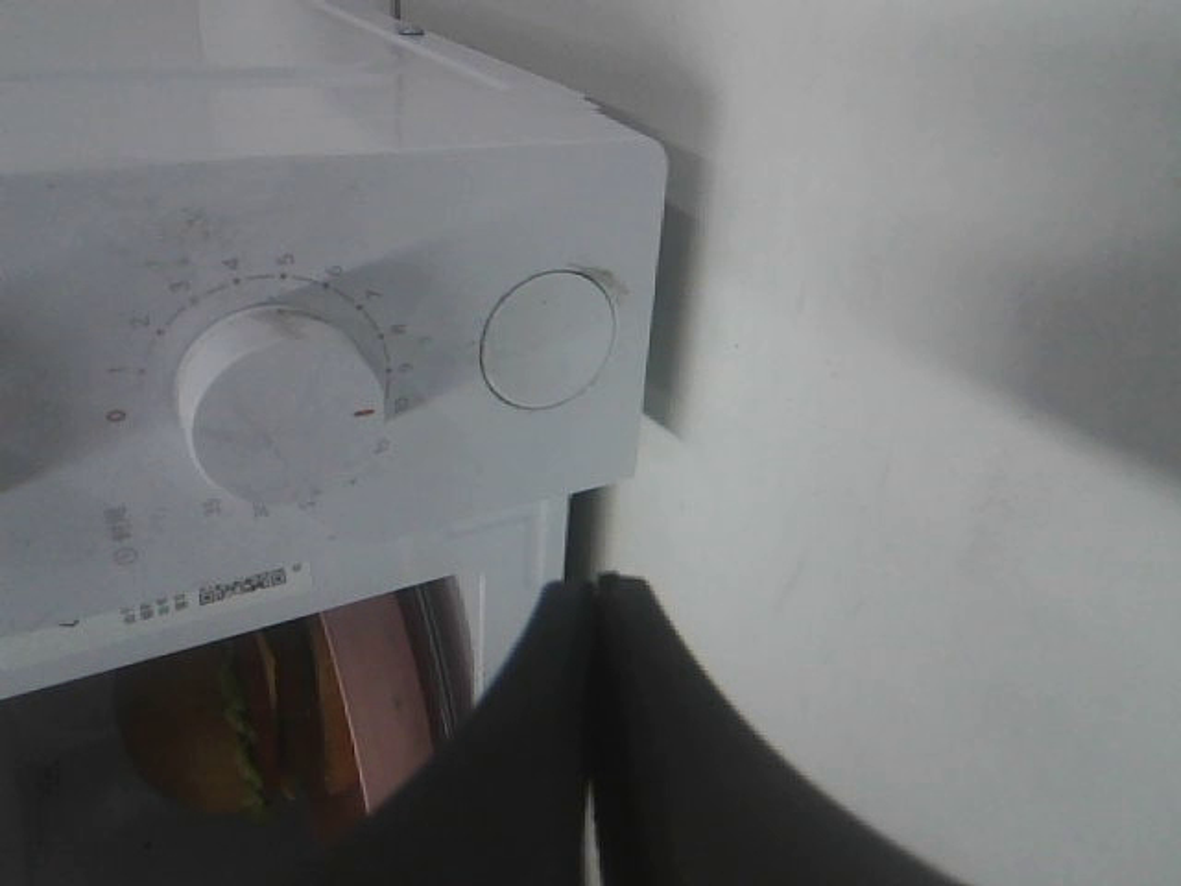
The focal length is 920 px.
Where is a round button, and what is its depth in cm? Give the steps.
Pixel: (550, 331)
Edge pixels: (495, 393), (599, 289)
Size in the image = √((599 - 495)² + (393 - 289)²) = 147 px
Real size ≈ 3.5 cm
Distance = focal length × real size / size in the image = 920 × 3.5 / 147 = 21.9 cm
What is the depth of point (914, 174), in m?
0.173
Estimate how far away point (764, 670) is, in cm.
24.3
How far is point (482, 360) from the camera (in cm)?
21.4
